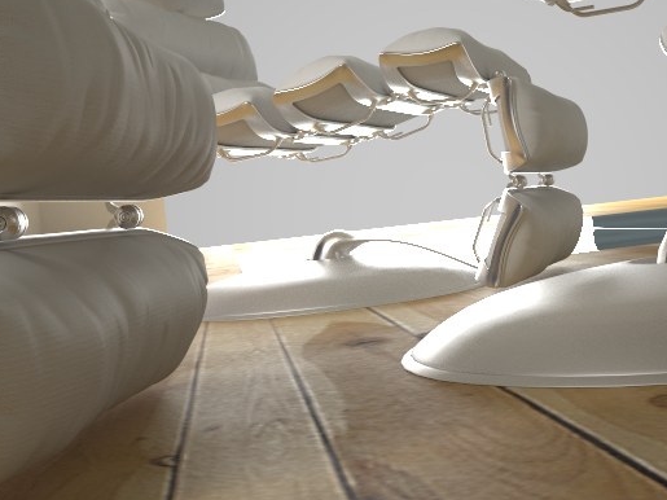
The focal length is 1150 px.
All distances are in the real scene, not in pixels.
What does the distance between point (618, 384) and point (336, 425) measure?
197 millimetres

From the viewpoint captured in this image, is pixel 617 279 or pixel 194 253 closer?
pixel 617 279

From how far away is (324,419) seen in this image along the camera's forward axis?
813 millimetres

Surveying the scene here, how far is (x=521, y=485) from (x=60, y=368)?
252 mm

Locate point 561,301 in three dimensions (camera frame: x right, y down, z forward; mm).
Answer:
(186, 42, 930)

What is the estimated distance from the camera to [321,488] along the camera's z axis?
0.61 metres

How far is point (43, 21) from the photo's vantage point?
59 centimetres

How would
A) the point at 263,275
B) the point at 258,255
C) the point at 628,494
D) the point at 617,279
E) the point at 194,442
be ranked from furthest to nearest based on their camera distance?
1. the point at 258,255
2. the point at 263,275
3. the point at 617,279
4. the point at 194,442
5. the point at 628,494

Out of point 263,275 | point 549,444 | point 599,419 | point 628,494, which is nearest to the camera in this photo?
point 628,494

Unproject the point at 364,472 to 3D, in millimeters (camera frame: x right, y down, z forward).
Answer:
(18, 120, 636)

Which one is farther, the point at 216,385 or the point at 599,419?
the point at 216,385

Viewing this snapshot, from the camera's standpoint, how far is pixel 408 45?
158 centimetres

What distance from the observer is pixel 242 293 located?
1.76 m

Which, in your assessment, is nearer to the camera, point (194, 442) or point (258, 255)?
point (194, 442)

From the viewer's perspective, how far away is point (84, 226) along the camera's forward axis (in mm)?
7240

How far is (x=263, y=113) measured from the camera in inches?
66.4

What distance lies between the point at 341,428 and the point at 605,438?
0.20 m

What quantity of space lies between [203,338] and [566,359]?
28.8 inches

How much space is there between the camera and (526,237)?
155cm

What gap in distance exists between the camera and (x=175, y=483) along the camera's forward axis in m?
0.67

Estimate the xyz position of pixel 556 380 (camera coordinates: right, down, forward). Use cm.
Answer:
(16, 9, 82)

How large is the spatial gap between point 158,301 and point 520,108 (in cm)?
80

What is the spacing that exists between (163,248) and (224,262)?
10.7ft
